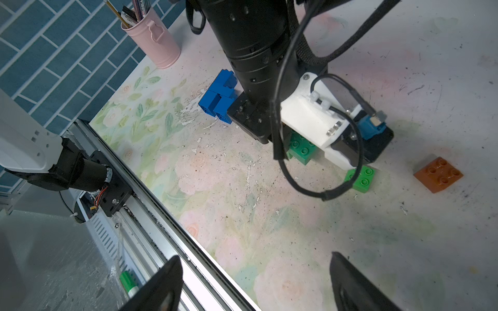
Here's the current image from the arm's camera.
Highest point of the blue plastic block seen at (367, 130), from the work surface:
157 mm.
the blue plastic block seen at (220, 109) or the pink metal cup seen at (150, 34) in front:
The blue plastic block.
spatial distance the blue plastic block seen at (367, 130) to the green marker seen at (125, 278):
424 mm.
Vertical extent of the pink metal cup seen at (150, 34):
105 mm.
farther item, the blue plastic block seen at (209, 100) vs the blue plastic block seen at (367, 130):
The blue plastic block seen at (209, 100).
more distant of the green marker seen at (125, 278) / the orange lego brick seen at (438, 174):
The green marker.
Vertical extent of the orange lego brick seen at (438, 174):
21 mm.
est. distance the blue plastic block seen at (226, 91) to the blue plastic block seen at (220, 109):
41 mm.
